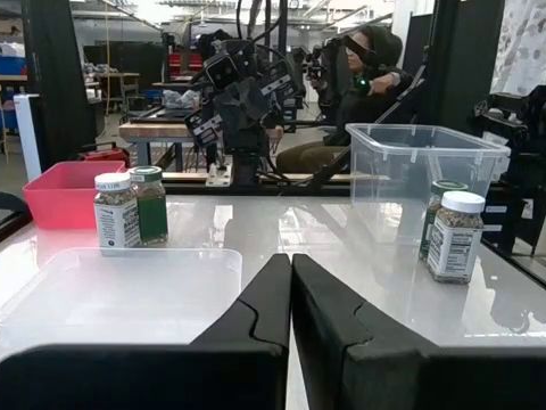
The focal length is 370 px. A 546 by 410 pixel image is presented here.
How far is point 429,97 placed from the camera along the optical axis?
764 millimetres

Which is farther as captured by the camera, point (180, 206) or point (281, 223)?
point (180, 206)

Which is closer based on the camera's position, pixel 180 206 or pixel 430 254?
pixel 430 254

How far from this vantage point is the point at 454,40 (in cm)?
71.5

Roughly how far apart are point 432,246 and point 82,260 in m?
0.46

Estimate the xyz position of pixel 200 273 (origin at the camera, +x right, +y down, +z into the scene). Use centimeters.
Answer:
(-9.1, 8.7, 46.1)

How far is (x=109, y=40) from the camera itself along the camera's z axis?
344.5 cm

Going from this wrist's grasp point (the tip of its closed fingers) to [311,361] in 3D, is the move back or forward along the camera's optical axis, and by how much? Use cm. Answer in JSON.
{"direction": "back", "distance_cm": 2.9}

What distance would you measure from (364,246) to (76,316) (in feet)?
1.26

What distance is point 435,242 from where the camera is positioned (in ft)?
1.55

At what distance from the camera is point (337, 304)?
0.07 metres

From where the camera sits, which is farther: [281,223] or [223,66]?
[281,223]

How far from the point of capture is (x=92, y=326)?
0.36 meters

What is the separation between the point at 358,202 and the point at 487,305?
0.30 m

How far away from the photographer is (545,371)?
3.6cm

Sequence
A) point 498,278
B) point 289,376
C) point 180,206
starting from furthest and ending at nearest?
point 180,206
point 498,278
point 289,376

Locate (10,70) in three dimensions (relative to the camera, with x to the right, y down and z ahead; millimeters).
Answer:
(-2543, -1307, 3447)

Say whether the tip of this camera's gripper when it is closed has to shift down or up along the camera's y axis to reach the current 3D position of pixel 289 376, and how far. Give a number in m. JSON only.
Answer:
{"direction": "down", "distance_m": 0.123}

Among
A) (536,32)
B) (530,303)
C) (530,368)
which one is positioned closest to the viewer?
(530,368)

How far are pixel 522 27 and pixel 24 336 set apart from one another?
348.1 centimetres

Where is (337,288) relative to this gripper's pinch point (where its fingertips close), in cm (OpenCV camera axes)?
(0.8, -0.2, -2.9)

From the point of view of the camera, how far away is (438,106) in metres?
0.75

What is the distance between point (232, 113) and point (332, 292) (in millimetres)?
508

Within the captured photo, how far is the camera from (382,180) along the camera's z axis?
55.2 centimetres

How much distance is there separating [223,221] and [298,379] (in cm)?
35.5

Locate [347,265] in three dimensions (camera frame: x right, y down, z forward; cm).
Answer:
(9.8, 8.1, 49.0)

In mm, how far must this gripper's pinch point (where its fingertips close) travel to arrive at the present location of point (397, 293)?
360
